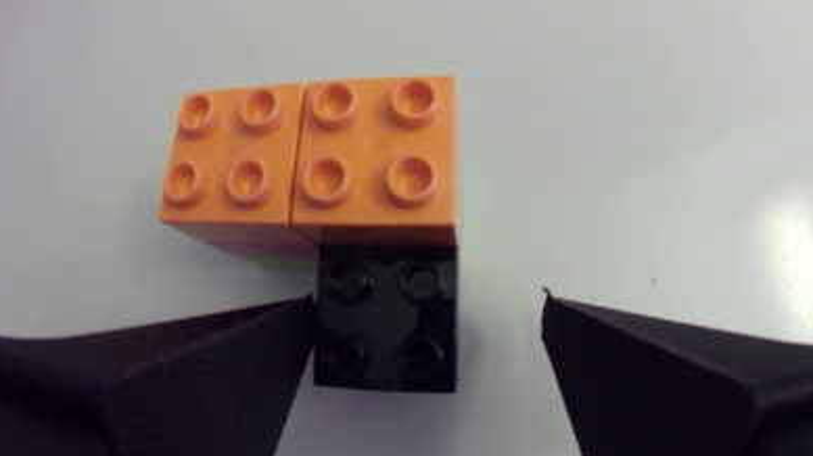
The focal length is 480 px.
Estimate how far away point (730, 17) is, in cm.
15.8
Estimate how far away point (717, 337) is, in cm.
7.0
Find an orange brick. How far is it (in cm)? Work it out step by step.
Location: (375, 178)
Opposite edges: (299, 162), (454, 162)
Size in pixels = 454 - 299 = 155 px
Actual size ≈ 3.1 cm
Distance from the camera = focal length · actual size / size in pixels = 480 · 3.1 / 155 = 9.6 cm
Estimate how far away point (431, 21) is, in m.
0.167
